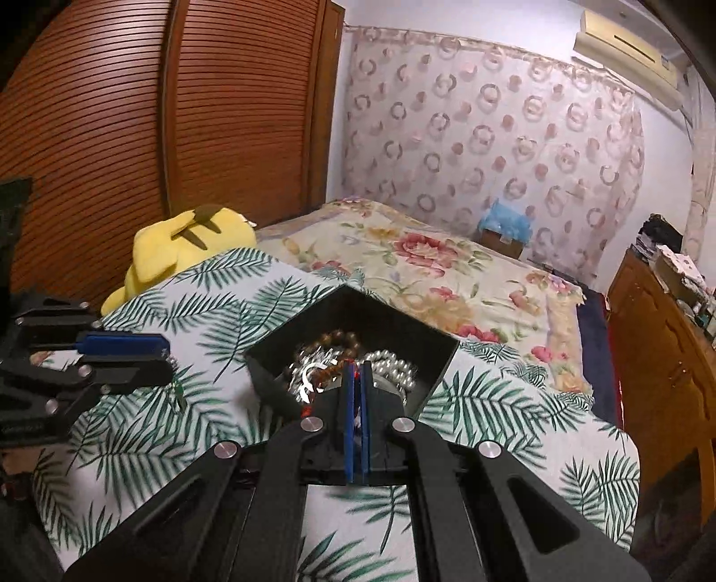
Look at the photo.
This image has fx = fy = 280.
Question: So how much further back is the yellow plush toy located at (188,241) than the black open box located at (441,344), then (centimetres)?
Answer: 37 cm.

Question: Please tell me the depth of the spot at (553,484) as seen from the camera. I need it in centimetres.
Answer: 16 cm.

Question: Distance between the spot at (525,230) and the black open box located at (441,344) please
I need it in centimetres.
Answer: 181 cm.

Question: I need to know: is the spot at (453,472) nearer the camera than the spot at (487,335) is? Yes or no?
Answer: Yes.

Question: From where the camera is, is the spot at (337,191) the more distant one compared to the spot at (323,324)? Yes or no?
Answer: Yes.

Question: If you measured from the camera, would the spot at (525,230) or the spot at (338,337) be closer?
Answer: The spot at (338,337).

Question: how far away is the yellow plush toy located at (188,241) from the spot at (337,191)
I need it in centimetres.
Answer: 190 cm.

